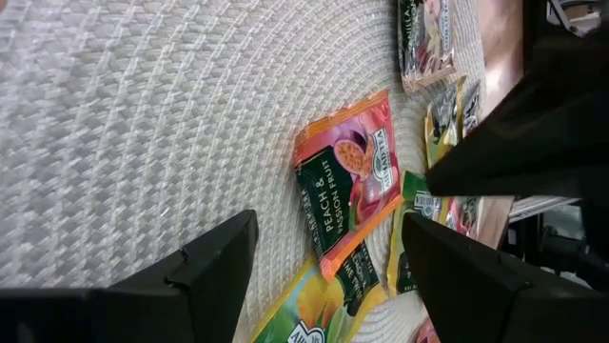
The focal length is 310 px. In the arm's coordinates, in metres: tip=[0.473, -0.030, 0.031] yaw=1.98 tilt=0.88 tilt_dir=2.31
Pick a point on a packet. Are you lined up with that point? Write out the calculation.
Packet: at (345, 161)
Where the gripper would land, going straight down: (308, 222)
Gap right in the image ≈ 0.022 m
Gap up in the image ≈ 0.022 m
Image right, in the arm's axes = (cos(yaw), sin(yaw)) = (cos(1.98), sin(1.98)) = (-0.398, 0.917)
Image up, in the arm's axes = (-sin(yaw), cos(yaw)) = (-0.917, -0.398)
Move = gap right · image right + gap up · image up = 0.022 · (-0.398, 0.917) + 0.022 · (-0.917, -0.398) = (-0.029, 0.011) m
Target = tip + move = (0.473, -0.030) + (-0.029, 0.011) = (0.444, -0.019) m
Distance to move = √((-0.029)² + 0.011²) = 0.031 m
Lined up (within 0.02 m)? 0.031 ≥ 0.02, so no
